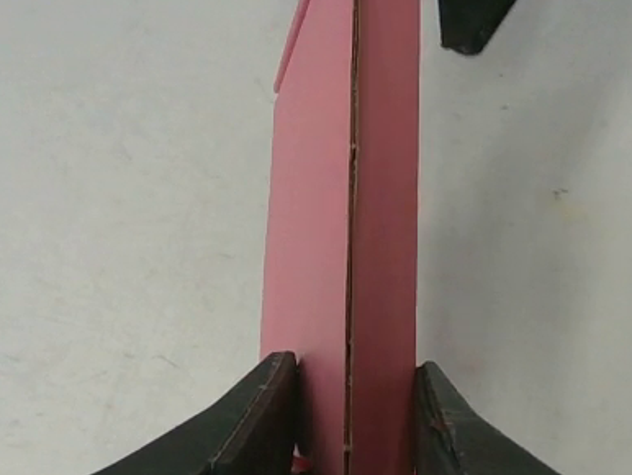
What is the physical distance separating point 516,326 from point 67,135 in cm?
32.4

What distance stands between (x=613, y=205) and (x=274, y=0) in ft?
0.842

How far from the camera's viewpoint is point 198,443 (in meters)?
0.093

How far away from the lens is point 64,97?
472 mm

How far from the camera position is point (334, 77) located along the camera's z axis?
0.159 metres

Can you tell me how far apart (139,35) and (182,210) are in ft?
0.481

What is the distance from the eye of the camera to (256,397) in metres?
0.115

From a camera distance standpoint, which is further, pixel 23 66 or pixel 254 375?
pixel 23 66

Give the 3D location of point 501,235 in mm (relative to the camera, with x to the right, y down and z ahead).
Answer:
(96, -1, 328)

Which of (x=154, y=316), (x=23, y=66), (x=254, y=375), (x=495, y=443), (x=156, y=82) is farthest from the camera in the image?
(x=23, y=66)

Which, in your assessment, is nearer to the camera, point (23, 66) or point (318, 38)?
point (318, 38)

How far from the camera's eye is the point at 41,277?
41.8cm

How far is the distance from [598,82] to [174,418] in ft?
0.959

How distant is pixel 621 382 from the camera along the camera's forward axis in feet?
0.923

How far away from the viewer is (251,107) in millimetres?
414

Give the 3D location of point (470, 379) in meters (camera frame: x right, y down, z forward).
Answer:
(0.076, 0.069, 0.305)

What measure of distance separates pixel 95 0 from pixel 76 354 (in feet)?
0.870

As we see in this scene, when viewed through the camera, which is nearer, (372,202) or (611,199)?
(372,202)

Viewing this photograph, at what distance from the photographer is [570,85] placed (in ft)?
1.139

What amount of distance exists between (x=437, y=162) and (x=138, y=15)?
0.253m

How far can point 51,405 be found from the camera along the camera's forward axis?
37.9 centimetres

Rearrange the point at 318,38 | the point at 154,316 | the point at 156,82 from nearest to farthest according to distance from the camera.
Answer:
the point at 318,38 → the point at 154,316 → the point at 156,82

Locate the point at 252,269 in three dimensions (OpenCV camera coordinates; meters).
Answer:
(-0.035, 0.019, 0.368)
